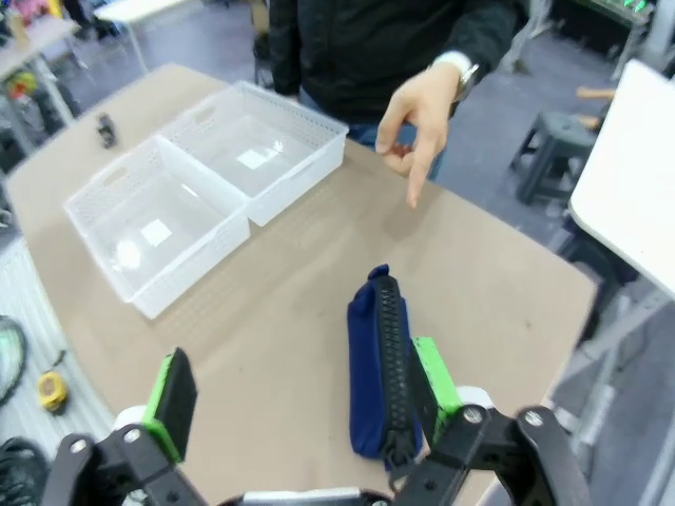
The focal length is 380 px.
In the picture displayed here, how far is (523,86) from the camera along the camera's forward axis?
2.376 meters

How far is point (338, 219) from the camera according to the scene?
1.981ft

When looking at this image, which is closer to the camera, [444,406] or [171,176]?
[444,406]

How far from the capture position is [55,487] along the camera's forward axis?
70 mm

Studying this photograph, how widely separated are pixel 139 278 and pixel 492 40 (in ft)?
2.079

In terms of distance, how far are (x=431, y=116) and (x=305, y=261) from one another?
0.279 meters

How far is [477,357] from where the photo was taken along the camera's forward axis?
464 millimetres

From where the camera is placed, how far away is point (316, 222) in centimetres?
60.7

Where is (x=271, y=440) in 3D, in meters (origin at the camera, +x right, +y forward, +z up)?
(-0.072, 0.427, -0.211)

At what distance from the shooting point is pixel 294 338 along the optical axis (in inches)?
19.61

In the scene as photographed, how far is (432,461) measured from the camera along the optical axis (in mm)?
84

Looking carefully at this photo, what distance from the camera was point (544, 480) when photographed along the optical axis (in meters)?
0.073

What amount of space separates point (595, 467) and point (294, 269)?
3.950 feet

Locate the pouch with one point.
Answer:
(378,365)

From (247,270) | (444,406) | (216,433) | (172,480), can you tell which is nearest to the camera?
(172,480)

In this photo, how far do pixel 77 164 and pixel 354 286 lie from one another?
0.665 meters

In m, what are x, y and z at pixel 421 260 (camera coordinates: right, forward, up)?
(0.130, 0.546, 0.006)

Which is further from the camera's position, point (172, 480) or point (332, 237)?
point (332, 237)
